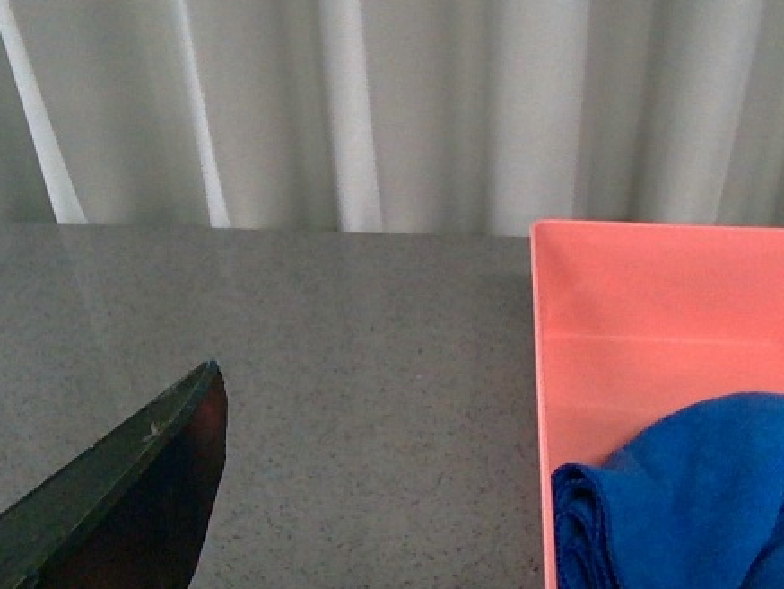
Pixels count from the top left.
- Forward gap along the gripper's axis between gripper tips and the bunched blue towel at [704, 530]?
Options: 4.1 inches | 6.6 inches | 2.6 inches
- 6.6 inches
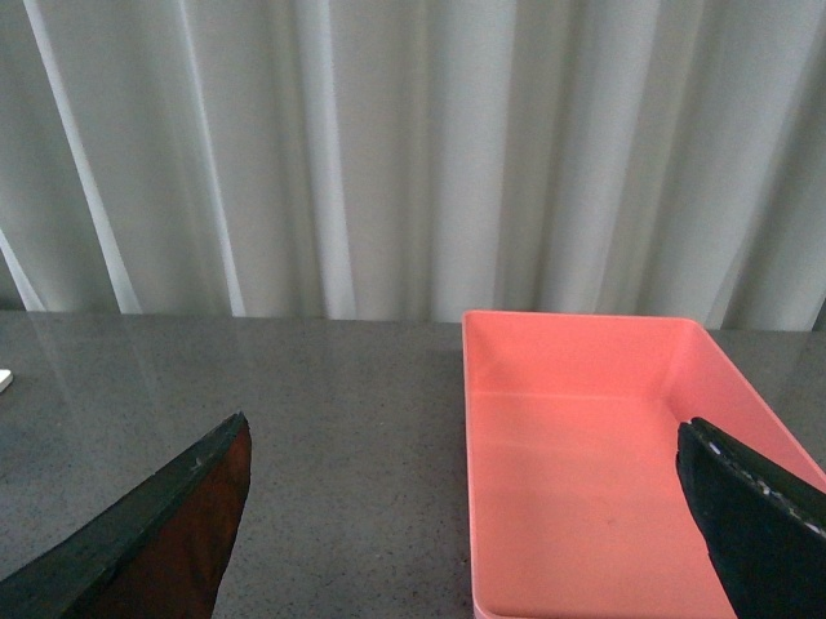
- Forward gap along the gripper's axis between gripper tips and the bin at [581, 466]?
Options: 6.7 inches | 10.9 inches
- 10.9 inches
